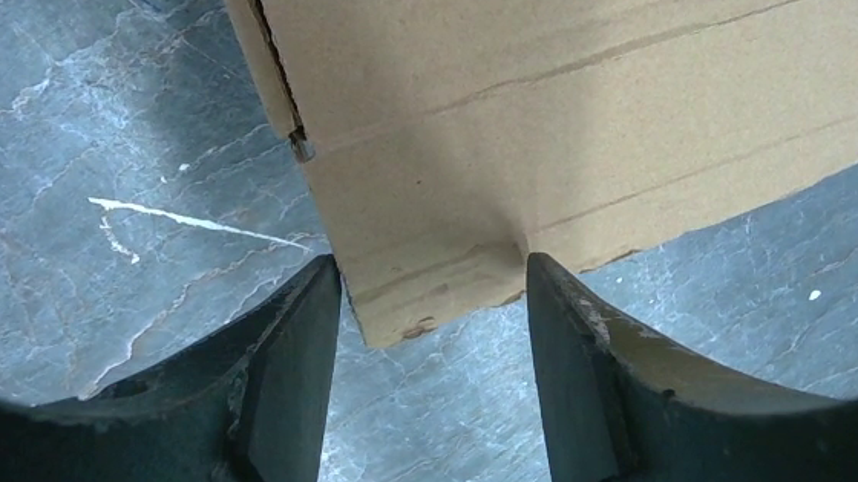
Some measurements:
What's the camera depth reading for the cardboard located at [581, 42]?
Looking through the camera, the cardboard is about 0.128 m away.
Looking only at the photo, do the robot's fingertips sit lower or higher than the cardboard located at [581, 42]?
In the photo, the robot's fingertips appear lower than the cardboard located at [581, 42].
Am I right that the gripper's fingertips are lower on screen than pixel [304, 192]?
Yes.
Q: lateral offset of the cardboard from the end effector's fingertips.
Compared with the fingertips, the cardboard sits off to the side by 0.034 m right.
